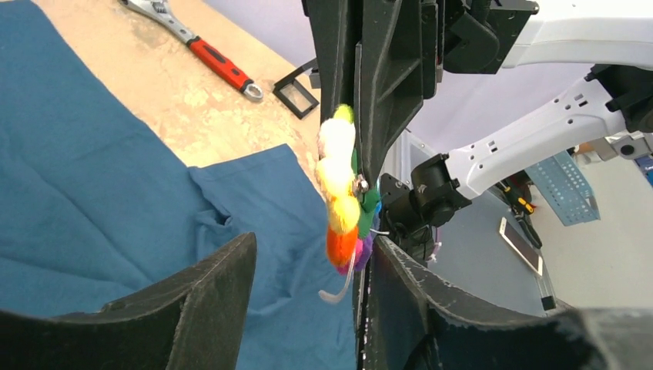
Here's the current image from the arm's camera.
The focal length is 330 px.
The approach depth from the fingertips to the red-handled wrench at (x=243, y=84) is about 38.9 cm.
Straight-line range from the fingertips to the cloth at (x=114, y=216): 27.6 cm.
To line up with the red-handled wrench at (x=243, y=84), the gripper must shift left.
